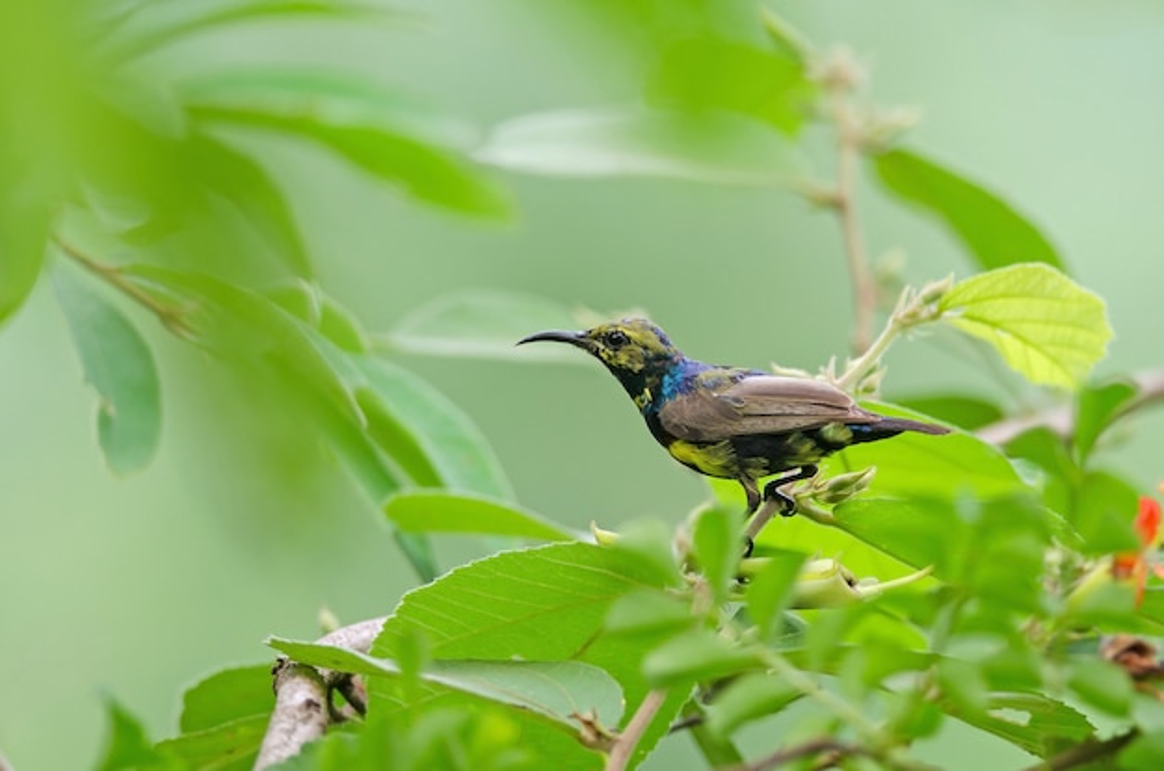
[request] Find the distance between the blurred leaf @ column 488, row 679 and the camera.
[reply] approx. 0.546 m
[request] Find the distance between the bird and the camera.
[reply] approx. 0.612 m
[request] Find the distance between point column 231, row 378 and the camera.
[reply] approx. 0.354 m
